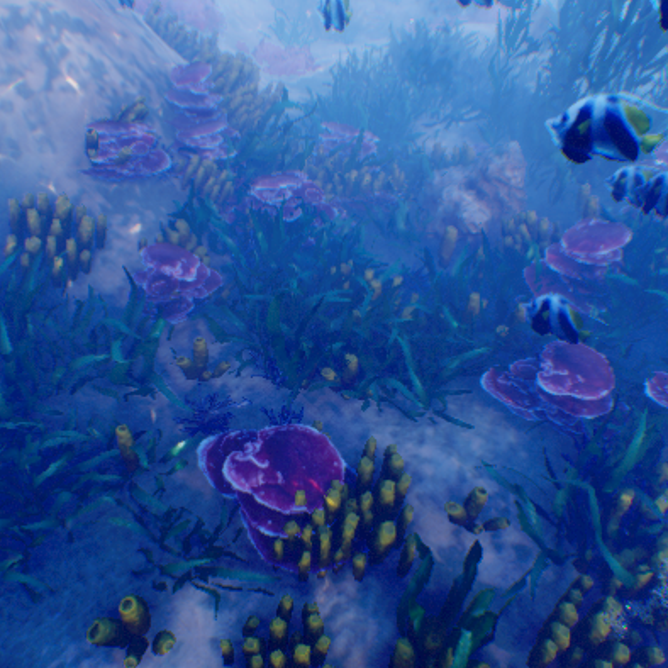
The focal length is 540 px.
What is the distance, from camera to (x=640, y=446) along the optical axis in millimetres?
5171

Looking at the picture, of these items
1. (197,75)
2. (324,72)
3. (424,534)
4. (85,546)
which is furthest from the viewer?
(324,72)

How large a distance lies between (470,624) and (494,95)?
1177 cm

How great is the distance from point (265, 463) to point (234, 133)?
22.5 feet

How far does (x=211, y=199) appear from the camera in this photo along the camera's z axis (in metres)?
9.02

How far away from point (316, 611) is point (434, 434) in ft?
9.09

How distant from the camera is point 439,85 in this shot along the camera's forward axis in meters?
14.0

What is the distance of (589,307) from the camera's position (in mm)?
7571

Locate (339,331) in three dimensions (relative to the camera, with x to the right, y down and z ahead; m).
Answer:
(0.06, 0.00, 7.33)

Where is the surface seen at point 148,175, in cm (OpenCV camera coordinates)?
(-267, -222, 789)

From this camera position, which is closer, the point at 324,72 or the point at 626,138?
the point at 626,138

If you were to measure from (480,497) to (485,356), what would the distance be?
2.73m

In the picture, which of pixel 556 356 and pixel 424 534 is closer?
pixel 424 534

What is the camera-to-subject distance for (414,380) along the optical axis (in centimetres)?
627

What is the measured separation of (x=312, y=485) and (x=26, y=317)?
11.9ft

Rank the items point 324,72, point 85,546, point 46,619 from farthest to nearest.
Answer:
point 324,72 → point 85,546 → point 46,619

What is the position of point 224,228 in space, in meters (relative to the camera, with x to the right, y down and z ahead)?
(-1.71, -1.59, 8.53)

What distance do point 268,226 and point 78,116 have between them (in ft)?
10.4

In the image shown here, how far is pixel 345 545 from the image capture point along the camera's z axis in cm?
461

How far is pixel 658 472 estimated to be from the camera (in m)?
5.69

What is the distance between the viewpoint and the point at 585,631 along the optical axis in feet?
14.2

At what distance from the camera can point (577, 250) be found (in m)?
7.57
